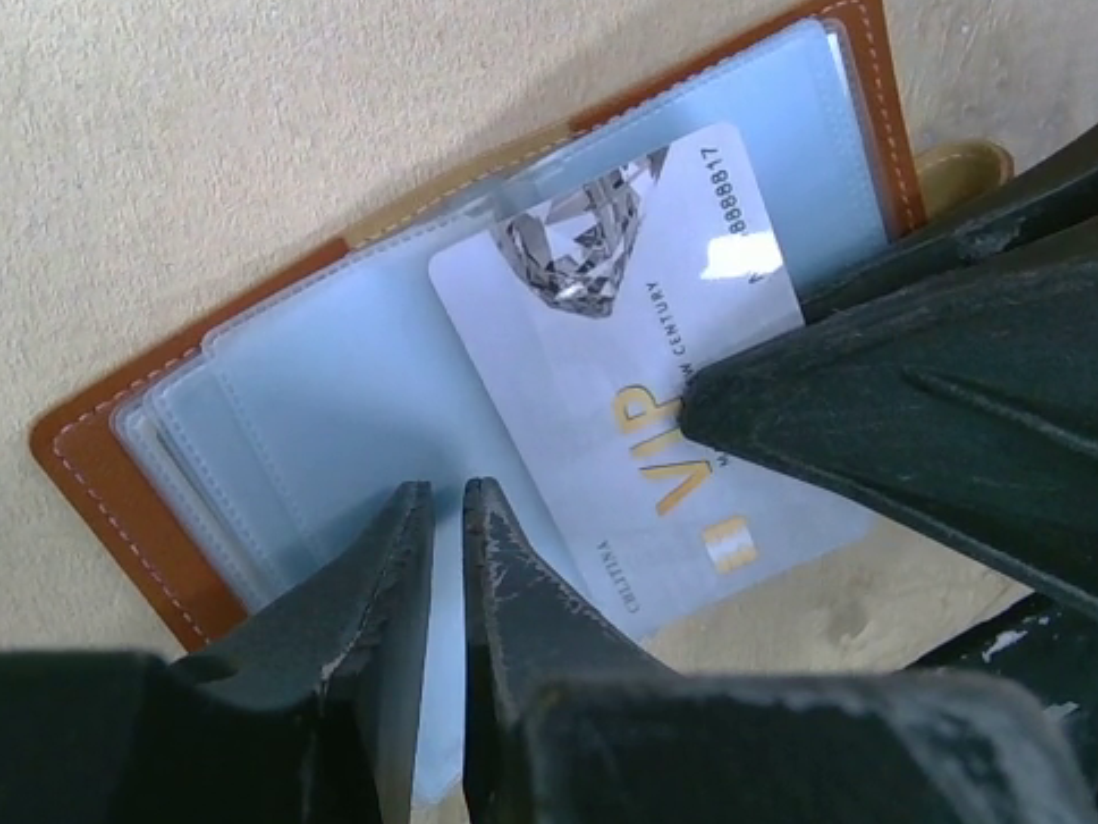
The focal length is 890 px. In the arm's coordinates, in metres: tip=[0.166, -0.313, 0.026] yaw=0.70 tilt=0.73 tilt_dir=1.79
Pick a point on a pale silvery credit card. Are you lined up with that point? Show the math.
Pale silvery credit card: pixel (586, 307)
Where the gripper would land if lowered vertically: (416, 470)
Gap right in the picture ≈ 0.024 m
Gap up in the picture ≈ 0.032 m
Picture right, in the arm's axes = (cos(yaw), sin(yaw)) = (cos(0.70), sin(0.70)) = (0.765, 0.644)
Picture up, in the arm's axes = (-sin(yaw), cos(yaw)) = (-0.644, 0.765)
Move = gap right × picture right + gap up × picture up = 0.024 × (0.765, 0.644) + 0.032 × (-0.644, 0.765) = (-0.002, 0.040) m
Goal = tip + move = (0.166, -0.313) + (-0.002, 0.040) = (0.164, -0.273) m
Distance to move = √((-0.002)² + 0.040²) = 0.040 m
Lined up (within 0.02 m)? 0.040 ≥ 0.02, so no
